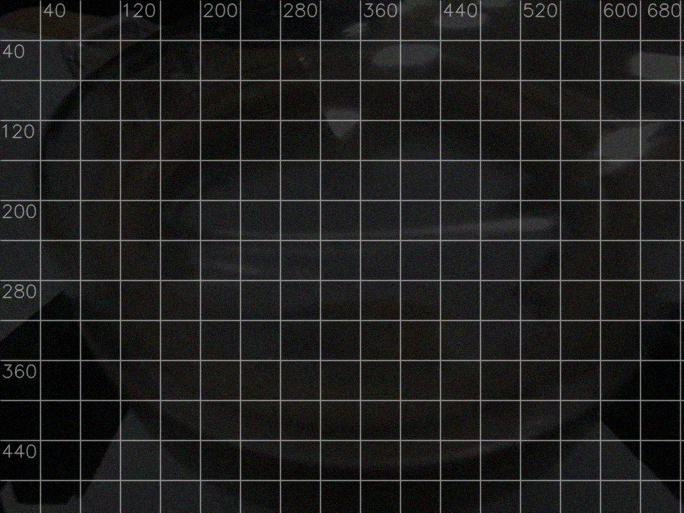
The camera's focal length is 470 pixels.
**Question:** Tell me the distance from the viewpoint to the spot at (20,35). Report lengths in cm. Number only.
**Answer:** 36.8

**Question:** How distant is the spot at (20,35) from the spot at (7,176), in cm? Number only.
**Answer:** 22.1

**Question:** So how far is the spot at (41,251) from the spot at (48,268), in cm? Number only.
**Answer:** 1.2

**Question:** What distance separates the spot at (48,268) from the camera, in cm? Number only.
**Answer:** 18.3

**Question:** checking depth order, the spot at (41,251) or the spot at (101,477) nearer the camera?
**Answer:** spot at (101,477)

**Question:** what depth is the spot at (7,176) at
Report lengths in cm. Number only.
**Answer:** 22.9

